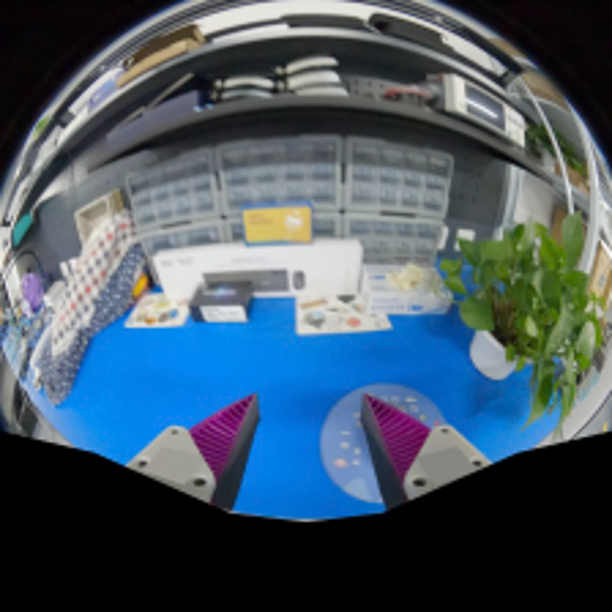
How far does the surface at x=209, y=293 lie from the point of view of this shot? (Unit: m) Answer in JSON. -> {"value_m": 0.538}
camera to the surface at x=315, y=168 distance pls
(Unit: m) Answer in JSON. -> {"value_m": 0.464}
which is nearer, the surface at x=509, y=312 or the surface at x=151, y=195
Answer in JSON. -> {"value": "surface at x=509, y=312"}
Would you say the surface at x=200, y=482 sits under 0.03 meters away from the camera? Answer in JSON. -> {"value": false}
